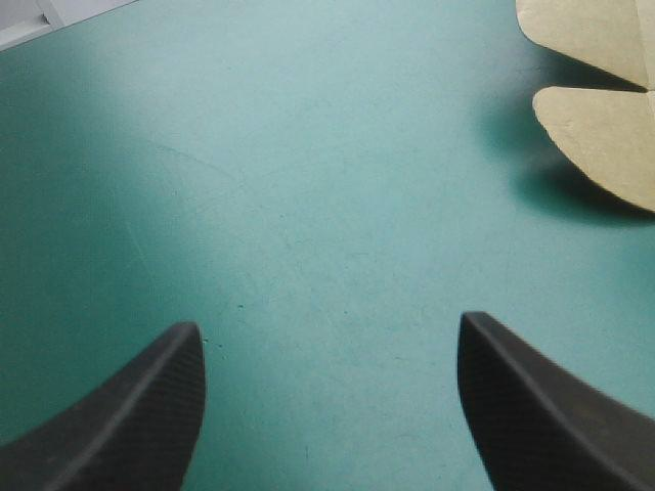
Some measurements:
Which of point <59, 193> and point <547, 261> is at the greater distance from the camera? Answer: Ranking point <59, 193> and point <547, 261> by depth, the farther comes out as point <59, 193>.
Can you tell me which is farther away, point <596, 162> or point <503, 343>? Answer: Comparing point <503, 343> and point <596, 162>, the more distant object is point <596, 162>.
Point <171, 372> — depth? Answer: From the viewpoint of this photo, point <171, 372> is 98 mm away.
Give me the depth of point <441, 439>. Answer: From the viewpoint of this photo, point <441, 439> is 270 mm away.
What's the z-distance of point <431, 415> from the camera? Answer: Point <431, 415> lies at roughly 278 mm from the camera.
